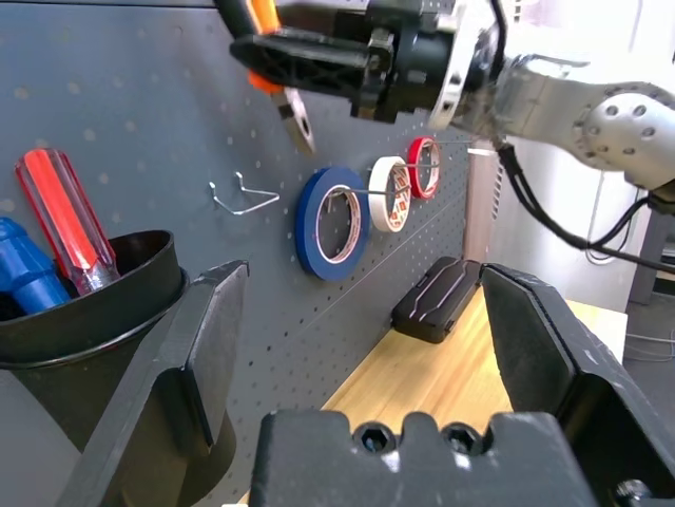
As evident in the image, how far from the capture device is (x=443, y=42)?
221mm

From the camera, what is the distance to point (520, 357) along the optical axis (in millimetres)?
98

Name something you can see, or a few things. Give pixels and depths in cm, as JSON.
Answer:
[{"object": "thin metal hook", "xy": [245, 196], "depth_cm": 33.4}]

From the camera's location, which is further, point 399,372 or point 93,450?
point 399,372

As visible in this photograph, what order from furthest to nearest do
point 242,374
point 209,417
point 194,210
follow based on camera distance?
point 242,374 → point 194,210 → point 209,417

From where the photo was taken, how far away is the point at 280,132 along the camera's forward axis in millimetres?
351

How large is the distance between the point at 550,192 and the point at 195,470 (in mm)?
982

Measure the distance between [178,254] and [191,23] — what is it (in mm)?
153

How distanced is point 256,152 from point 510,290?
0.881ft

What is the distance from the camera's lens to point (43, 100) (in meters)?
0.21

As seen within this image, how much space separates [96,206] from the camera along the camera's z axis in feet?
0.79

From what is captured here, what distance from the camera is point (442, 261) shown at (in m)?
0.72

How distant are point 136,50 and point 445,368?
0.47 m

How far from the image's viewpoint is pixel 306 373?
451 mm

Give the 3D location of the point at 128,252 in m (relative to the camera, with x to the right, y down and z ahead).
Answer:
(-0.108, 0.000, 0.217)

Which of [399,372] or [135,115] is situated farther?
[399,372]

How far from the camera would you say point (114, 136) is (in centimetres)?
24.1

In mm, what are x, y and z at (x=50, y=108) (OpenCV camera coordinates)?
(-145, -74, 211)
